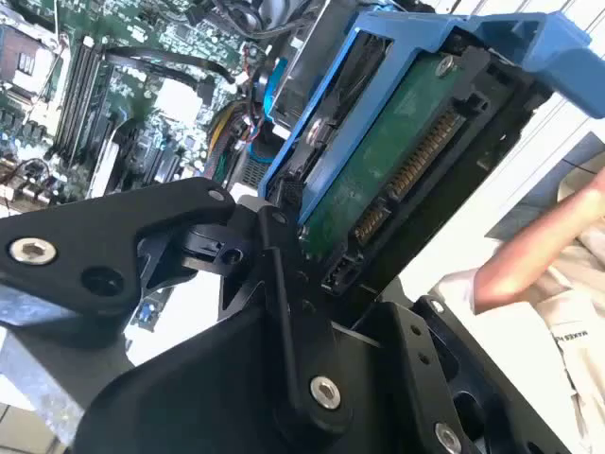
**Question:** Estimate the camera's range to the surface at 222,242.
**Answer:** 4 in

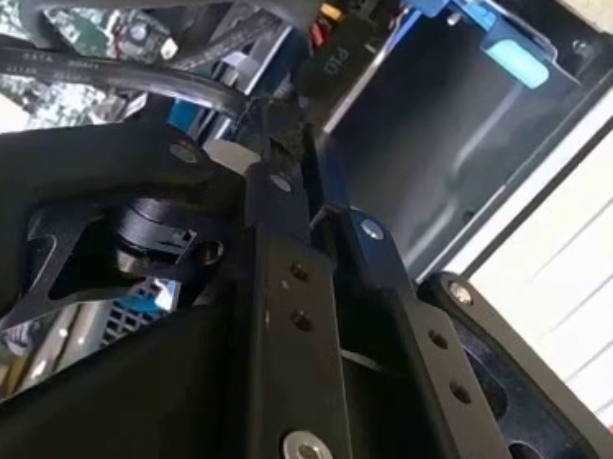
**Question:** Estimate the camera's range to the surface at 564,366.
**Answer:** 17 in

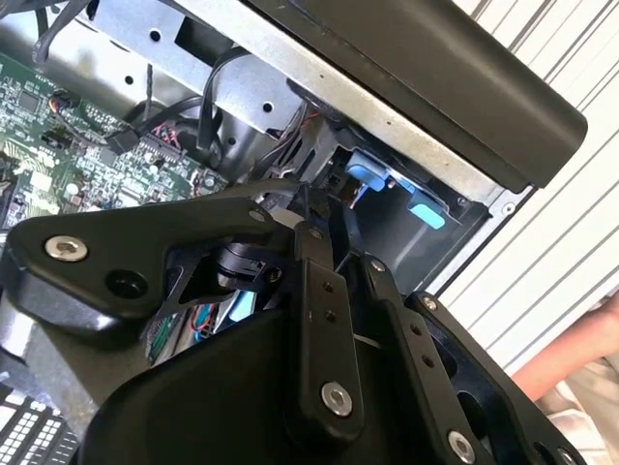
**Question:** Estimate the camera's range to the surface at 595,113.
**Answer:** 12 in

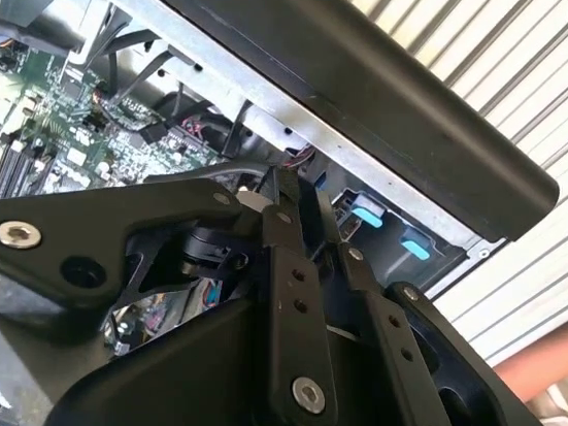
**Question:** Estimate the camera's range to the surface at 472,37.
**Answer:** 12 in

